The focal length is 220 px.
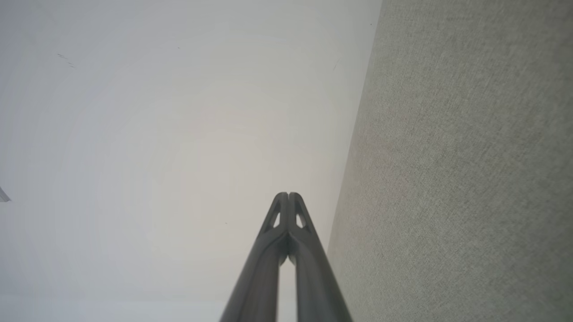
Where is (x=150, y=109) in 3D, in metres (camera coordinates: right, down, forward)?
(-0.293, -0.112, 0.476)

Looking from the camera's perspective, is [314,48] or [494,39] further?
[314,48]

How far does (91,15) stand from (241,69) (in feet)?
0.936

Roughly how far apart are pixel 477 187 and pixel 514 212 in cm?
2.4

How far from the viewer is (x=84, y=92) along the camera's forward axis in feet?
1.444

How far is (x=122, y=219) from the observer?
59.7cm

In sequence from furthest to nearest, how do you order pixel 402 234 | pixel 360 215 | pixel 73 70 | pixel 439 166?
pixel 73 70 → pixel 360 215 → pixel 402 234 → pixel 439 166

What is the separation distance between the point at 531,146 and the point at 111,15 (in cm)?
58.6

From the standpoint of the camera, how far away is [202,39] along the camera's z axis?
0.439 metres

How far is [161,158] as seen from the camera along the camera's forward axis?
20.86 inches

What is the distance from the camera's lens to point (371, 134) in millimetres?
294

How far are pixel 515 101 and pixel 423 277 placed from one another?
0.486ft

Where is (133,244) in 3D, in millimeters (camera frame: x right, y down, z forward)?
(-446, 243, 639)

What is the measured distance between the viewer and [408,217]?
0.205m

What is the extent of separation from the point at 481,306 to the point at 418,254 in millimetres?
60

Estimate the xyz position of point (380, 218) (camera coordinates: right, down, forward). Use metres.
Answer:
(0.110, 0.067, 0.260)

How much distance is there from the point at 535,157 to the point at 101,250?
88.8 cm

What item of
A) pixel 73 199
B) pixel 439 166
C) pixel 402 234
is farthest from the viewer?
pixel 73 199

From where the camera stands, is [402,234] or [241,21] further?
[241,21]

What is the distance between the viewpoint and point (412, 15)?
0.671 feet

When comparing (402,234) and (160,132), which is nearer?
(402,234)

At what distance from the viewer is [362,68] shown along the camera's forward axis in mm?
494

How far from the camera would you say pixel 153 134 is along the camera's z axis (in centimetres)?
50.2
